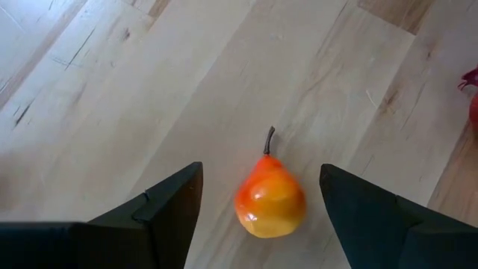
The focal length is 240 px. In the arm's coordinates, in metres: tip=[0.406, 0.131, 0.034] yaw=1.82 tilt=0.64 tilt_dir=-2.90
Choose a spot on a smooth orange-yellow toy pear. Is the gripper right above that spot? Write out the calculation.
Smooth orange-yellow toy pear: at (271, 198)
Where the gripper would land: (262, 178)
Gap right in the image ≈ 0.003 m
Gap up in the image ≈ -0.009 m
Image right, in the arm's axes = (cos(yaw), sin(yaw)) = (cos(1.82), sin(1.82)) = (-0.247, 0.969)
Image up, in the arm's axes = (-sin(yaw), cos(yaw)) = (-0.969, -0.247)
Move = gap right × image right + gap up × image up = 0.003 × (-0.247, 0.969) + (-0.009) × (-0.969, -0.247) = (0.008, 0.005) m
Target = tip + move = (0.406, 0.131) + (0.008, 0.005) = (0.414, 0.136) m
Distance to move = √(0.008² + 0.005²) = 0.009 m
Lined up (within 0.02 m)? 0.009 < 0.02, so yes
